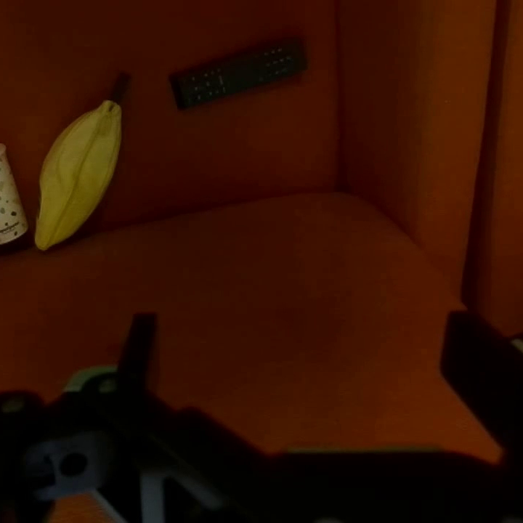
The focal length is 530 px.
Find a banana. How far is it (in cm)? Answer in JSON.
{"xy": [80, 174], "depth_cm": 69.1}
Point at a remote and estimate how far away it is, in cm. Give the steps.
Pixel: (239, 73)
Endpoints: (174, 92), (304, 53)
Size in the image = √((304 − 174)² + (92 − 53)²) = 136 px
Actual size ≈ 18.2 cm
Depth = focal length × actual size ÷ size in the image = 530 × 18.2 ÷ 136 = 70.9 cm
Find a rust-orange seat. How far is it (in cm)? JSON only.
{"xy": [229, 148], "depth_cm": 76.5}
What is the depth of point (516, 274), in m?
0.688
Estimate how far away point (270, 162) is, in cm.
78.6
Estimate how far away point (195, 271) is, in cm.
64.6
